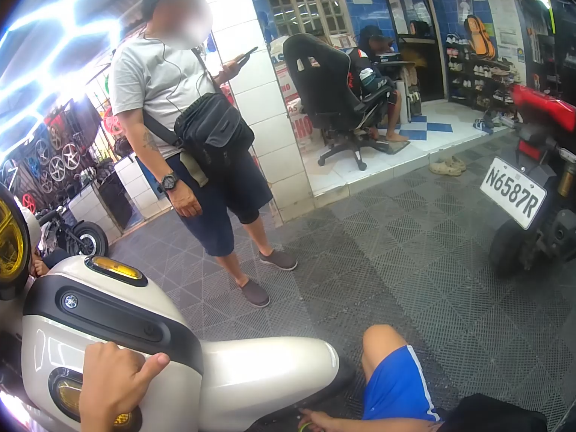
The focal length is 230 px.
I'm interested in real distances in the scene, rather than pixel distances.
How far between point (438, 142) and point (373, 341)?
6.485 ft

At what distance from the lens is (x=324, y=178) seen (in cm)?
168.9

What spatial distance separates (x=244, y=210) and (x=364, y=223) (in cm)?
74.6

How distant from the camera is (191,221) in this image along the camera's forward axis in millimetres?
824

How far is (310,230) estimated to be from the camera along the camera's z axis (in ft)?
4.75

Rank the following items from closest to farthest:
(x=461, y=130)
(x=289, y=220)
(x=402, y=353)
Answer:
(x=402, y=353) < (x=289, y=220) < (x=461, y=130)

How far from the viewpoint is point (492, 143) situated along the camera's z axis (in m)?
1.64

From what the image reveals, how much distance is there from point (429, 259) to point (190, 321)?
1.38 metres

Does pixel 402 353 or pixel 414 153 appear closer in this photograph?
pixel 402 353

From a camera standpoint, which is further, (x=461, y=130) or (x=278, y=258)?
(x=461, y=130)

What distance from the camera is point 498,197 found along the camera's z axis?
0.48 metres

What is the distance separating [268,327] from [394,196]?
3.797 feet

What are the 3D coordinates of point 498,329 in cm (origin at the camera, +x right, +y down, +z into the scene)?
(88.8, 48.6, 57.8)

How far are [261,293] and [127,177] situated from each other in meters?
2.23

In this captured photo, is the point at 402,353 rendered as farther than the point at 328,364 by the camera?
Yes

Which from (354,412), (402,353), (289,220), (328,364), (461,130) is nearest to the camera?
(328,364)

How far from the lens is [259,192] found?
97.4 cm

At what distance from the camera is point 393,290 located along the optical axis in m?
0.96

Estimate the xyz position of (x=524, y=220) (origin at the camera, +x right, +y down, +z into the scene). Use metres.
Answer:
(0.655, 0.006, 0.387)

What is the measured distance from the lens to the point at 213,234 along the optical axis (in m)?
0.82

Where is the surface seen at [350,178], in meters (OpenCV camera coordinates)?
(0.453, -0.277, 1.627)

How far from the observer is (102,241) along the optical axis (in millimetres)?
2062

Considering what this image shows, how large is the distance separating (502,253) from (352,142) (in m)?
1.39
